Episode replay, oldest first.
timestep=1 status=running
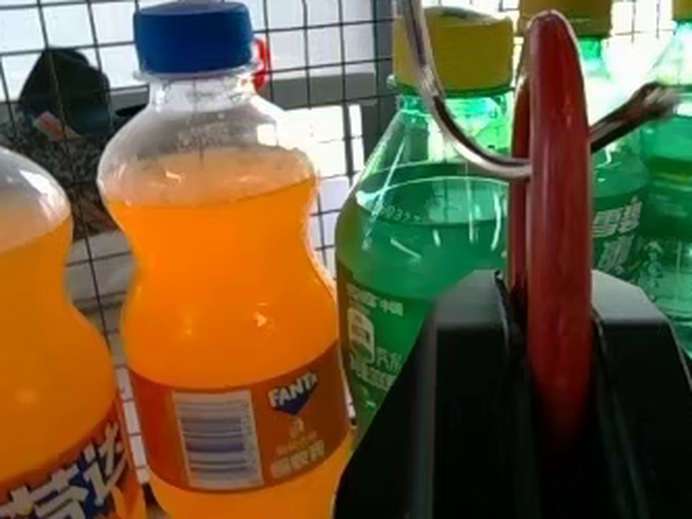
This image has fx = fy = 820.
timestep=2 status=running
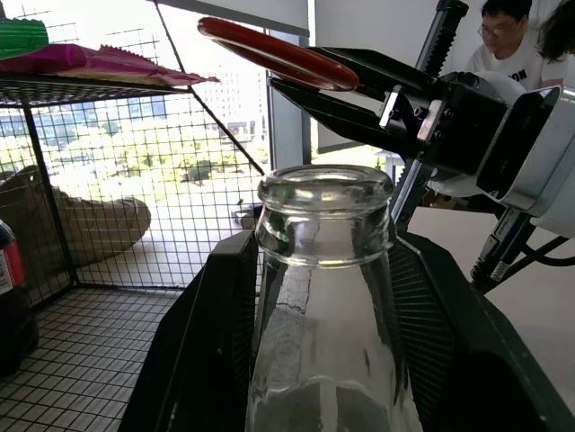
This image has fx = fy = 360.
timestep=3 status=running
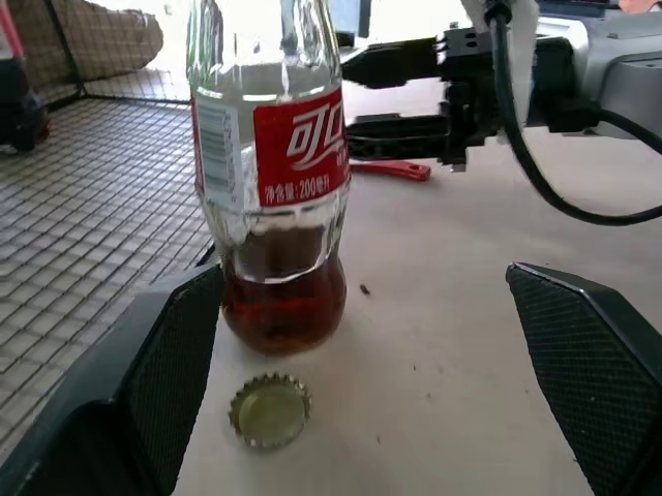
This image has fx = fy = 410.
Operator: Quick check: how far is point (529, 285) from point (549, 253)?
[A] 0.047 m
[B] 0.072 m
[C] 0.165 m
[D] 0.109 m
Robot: [C] 0.165 m
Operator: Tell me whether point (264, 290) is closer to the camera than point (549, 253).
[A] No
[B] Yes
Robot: [B] Yes
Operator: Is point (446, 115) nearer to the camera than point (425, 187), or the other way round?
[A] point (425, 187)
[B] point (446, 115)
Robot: [B] point (446, 115)
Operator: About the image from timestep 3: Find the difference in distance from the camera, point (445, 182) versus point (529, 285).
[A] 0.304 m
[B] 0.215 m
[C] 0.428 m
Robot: [B] 0.215 m
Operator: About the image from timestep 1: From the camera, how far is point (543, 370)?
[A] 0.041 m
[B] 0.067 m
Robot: [B] 0.067 m
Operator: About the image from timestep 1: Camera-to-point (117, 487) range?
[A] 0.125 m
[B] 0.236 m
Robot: [B] 0.236 m
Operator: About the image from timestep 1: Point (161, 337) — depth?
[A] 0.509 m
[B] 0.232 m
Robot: [B] 0.232 m
